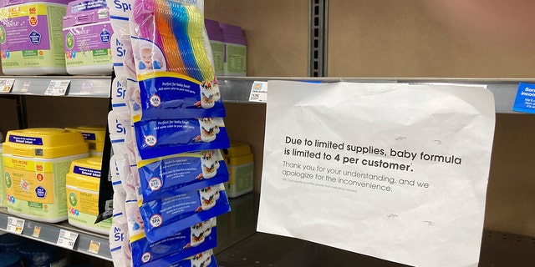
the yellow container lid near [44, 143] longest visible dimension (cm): 15
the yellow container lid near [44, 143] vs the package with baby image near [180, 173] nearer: package with baby image
